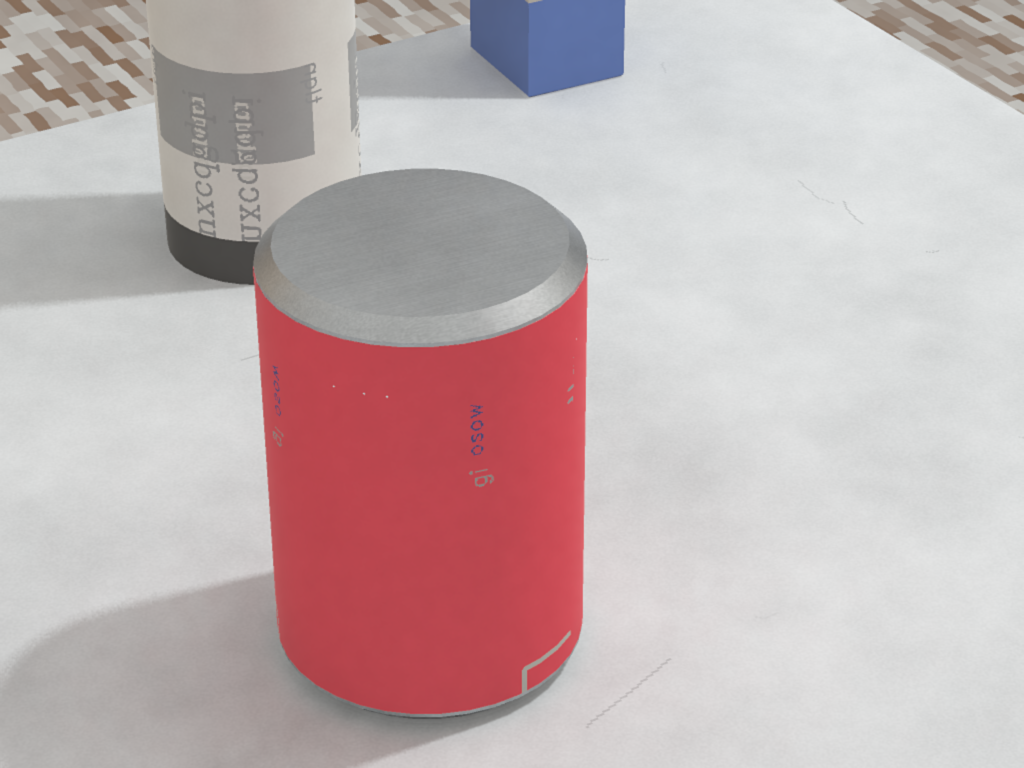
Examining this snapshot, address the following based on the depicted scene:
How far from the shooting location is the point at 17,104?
2.69 meters

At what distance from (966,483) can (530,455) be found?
6.41 inches

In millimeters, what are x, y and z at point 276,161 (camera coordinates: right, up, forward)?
(-68, 64, 746)

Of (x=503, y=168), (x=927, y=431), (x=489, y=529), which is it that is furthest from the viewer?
(x=503, y=168)

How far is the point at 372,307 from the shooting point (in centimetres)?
54.5

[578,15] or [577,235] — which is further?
[578,15]

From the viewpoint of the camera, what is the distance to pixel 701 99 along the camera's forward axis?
87.0cm

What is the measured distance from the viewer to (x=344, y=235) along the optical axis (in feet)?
1.87

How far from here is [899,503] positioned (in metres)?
0.67

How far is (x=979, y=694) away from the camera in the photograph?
1.995ft

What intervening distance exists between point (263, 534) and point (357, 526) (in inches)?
3.86

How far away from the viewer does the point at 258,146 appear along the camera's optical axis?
743 mm

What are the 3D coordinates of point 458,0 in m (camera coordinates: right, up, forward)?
(-0.060, 0.432, 2.903)

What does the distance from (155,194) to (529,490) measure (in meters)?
0.28

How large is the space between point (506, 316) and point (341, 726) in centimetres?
11.5

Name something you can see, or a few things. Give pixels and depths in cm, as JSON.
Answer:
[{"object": "can", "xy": [425, 438], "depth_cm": 55.3}]

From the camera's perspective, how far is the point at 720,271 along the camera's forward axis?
77.3 centimetres

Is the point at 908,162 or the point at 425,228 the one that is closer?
the point at 425,228
